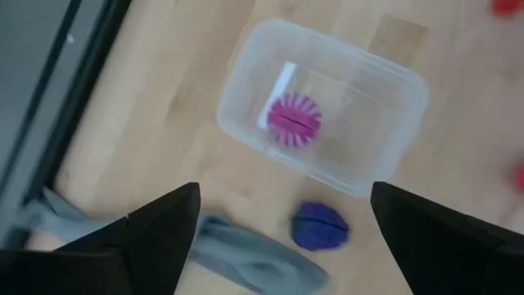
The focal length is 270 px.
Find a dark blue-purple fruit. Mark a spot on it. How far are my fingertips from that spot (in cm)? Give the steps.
Where the fingertips would meet: at (288, 196), depth: about 11.0 cm
Dark blue-purple fruit: at (322, 227), depth: about 24.9 cm
Ahead = object depth - fingertip depth = 24.9 - 11.0 = 13.9 cm
Right of the fingertips: about 4.4 cm
Down from the fingertips: about 5.4 cm
Total distance = sqrt(ahead^2 + right^2 + down^2) = sqrt(13.9^2 + 4.4^2 + 5.4^2) = 15.5 cm
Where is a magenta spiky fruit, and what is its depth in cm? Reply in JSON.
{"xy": [292, 120], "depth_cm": 27.1}
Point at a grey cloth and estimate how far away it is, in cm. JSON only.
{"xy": [245, 256], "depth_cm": 27.9}
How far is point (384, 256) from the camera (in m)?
0.278
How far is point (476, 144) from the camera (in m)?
0.263
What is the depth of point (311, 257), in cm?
29.3
